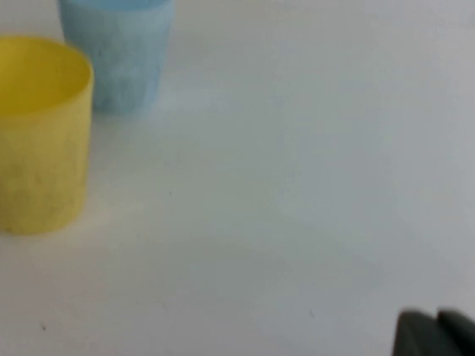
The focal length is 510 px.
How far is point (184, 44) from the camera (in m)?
0.48
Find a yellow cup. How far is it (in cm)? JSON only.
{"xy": [24, 134], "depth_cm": 22.9}
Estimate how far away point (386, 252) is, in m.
0.32
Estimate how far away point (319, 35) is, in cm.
53.2
